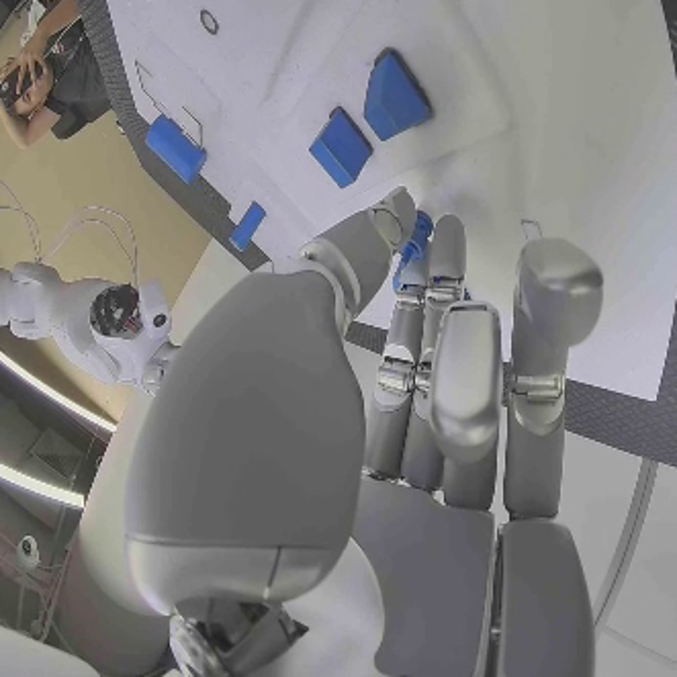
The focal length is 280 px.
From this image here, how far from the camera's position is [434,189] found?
0.377 feet

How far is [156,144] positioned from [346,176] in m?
0.239

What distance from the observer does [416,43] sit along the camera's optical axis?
63mm

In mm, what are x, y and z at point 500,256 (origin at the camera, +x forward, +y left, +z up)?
(121, -80, 32)

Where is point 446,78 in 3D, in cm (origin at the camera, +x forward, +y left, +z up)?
(6.6, -3.3, 6.4)

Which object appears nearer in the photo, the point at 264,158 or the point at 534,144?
the point at 534,144

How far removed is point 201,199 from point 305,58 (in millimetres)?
456

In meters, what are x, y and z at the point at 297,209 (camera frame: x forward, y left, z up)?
(0.213, 0.033, 0.083)

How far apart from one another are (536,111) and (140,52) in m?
0.232

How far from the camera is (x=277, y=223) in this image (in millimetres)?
242

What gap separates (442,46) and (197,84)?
0.170m

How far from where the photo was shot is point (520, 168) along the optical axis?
8.0 cm

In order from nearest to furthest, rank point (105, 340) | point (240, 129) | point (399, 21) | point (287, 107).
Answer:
point (399, 21), point (287, 107), point (240, 129), point (105, 340)

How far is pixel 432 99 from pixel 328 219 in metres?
0.127

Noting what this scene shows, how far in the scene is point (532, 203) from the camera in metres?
0.087

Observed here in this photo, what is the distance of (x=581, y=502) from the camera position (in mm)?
555

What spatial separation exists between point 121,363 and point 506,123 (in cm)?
42.5

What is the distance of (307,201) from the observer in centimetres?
19.3

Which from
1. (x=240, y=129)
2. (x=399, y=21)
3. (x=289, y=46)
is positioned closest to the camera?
(x=399, y=21)

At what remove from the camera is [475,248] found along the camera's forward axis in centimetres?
12.8

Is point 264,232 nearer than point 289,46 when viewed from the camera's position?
No

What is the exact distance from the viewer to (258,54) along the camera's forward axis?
99 millimetres
